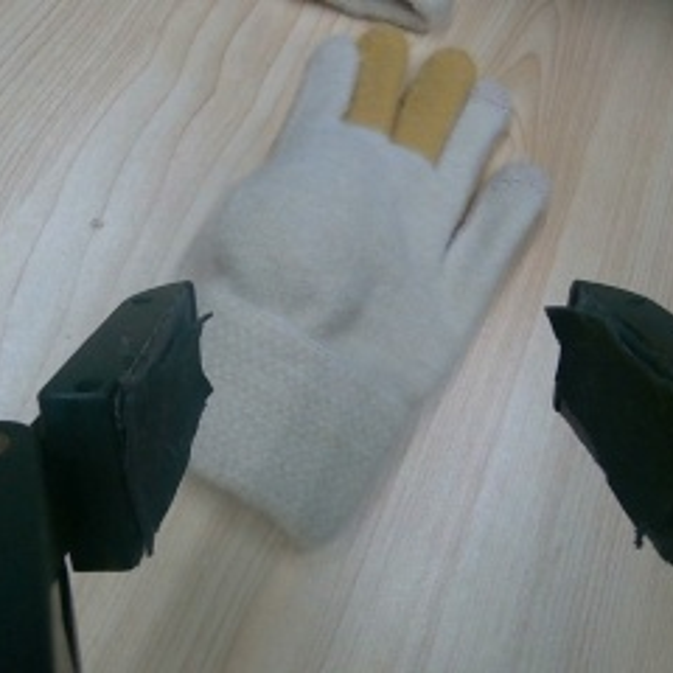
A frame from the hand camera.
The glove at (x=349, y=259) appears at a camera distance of 0.186m.
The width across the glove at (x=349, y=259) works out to 0.090m.
